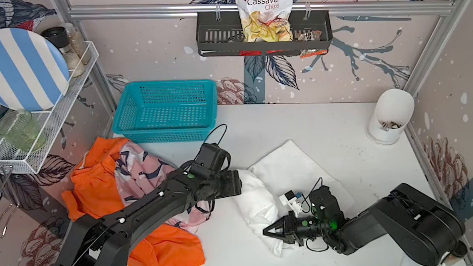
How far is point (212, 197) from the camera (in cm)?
75.6
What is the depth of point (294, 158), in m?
1.07
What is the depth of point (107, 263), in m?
0.43
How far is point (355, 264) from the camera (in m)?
0.85
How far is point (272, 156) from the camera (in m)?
1.05
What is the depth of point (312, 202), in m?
0.77
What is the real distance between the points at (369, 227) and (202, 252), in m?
0.47
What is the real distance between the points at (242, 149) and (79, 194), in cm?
54.6
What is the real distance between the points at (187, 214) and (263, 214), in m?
0.23
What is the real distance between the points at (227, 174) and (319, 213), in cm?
25.6
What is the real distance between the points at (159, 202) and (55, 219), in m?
0.57
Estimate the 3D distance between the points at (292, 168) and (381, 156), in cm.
33.0
